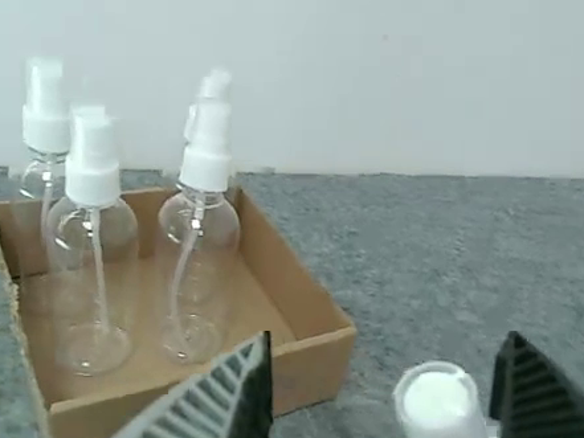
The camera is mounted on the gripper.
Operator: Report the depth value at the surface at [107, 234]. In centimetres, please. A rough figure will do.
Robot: Its depth is about 29 cm.
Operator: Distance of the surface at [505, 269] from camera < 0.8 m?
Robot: yes
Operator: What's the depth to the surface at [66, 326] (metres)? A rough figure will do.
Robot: I'd estimate 0.33 m.
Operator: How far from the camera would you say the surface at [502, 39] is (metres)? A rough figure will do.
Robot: I'd say 0.58 m.
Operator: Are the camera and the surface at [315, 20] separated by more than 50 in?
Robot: no
